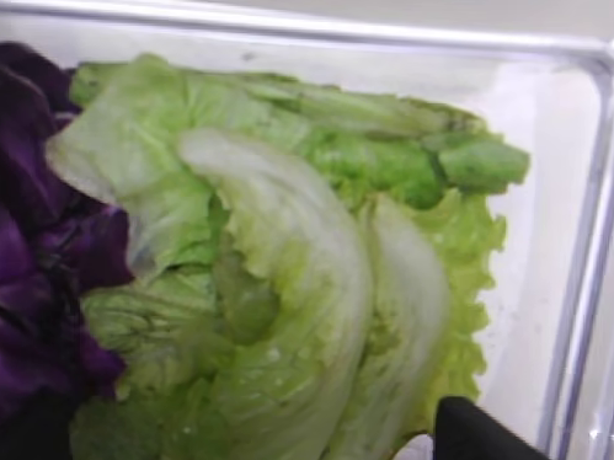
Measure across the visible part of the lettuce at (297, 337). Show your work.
Actual span ≈ 9.0 cm
Edges: (82, 299), (482, 370)
Span in the image = √((482 - 82)² + (370 - 299)²) = 406 px
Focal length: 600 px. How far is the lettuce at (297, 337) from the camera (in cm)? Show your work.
Distance from the camera = focal length × actual span / span in the image = 600 × 9.0 / 406 = 13.3 cm
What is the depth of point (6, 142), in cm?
12.7
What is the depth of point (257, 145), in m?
0.115
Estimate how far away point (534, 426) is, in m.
0.159
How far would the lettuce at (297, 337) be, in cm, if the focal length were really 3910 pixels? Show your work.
Distance from the camera = focal length × actual span / span in the image = 3910 × 9.0 / 406 = 86.7 cm
